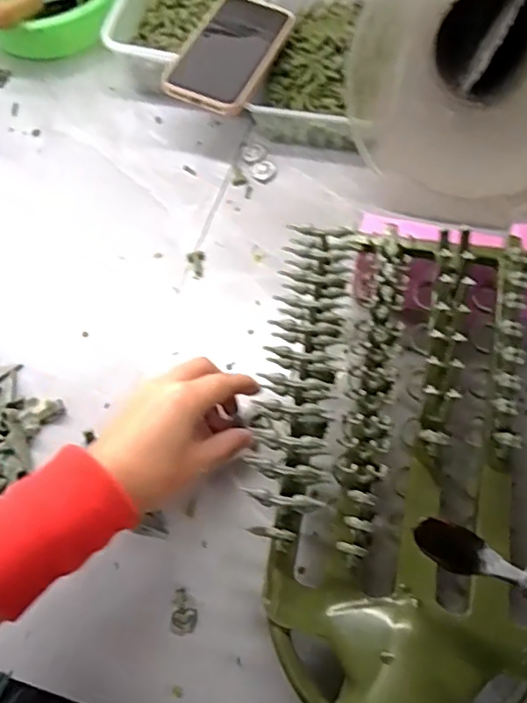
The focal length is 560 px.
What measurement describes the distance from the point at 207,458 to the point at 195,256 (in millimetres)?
220

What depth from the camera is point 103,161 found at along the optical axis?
1.938ft

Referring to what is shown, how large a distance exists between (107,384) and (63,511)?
6.88 inches

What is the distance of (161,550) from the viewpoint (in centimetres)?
38.8

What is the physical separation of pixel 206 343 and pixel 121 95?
33.3 centimetres

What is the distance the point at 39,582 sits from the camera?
0.986 feet

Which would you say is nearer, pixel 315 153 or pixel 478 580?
pixel 478 580

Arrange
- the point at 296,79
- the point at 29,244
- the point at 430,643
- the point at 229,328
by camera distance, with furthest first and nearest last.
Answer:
the point at 296,79, the point at 29,244, the point at 229,328, the point at 430,643

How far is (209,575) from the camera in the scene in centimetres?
38.0

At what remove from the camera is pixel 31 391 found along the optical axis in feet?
1.513

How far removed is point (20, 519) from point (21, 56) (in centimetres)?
56.4

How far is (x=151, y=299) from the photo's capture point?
1.653ft

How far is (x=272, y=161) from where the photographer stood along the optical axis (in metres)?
0.582

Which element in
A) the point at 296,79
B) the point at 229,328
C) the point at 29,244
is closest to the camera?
the point at 229,328

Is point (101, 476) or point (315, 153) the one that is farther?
point (315, 153)

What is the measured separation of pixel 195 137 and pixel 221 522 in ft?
1.328

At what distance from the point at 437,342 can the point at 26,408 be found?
0.318 metres

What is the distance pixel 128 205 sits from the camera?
557mm

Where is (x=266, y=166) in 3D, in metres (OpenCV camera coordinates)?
(0.002, -0.179, 0.574)

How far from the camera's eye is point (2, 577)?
278mm

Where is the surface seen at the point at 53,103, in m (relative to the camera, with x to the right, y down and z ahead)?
(-0.230, -0.266, 0.640)

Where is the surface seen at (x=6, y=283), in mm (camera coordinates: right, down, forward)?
(-234, -60, 519)

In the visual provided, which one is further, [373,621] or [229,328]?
[229,328]
